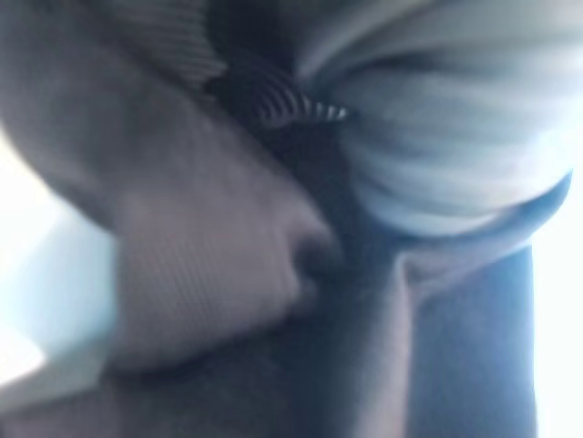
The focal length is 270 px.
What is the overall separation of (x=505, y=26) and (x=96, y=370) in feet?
0.53

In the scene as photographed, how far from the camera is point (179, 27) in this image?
8.5 centimetres

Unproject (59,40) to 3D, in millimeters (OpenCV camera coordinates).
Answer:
(-65, -51, 74)

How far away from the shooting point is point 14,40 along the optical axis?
2.77 inches

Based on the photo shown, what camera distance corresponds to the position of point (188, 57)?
0.306 ft

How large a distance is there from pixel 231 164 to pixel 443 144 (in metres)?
0.06

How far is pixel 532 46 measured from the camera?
69mm

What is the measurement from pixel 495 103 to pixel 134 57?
9.7 cm

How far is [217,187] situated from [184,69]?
0.141 feet

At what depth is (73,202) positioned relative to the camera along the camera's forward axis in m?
0.08

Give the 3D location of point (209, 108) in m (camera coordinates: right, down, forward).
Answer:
(-0.026, -0.035, 0.081)

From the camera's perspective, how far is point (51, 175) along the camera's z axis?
0.07 meters

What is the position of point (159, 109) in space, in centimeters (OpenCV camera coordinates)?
(-3.9, -3.3, 7.8)

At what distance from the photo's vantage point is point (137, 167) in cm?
8.0

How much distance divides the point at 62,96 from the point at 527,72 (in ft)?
0.41

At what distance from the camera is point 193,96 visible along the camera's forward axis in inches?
3.17

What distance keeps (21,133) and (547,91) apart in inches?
5.58

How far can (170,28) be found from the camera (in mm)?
84
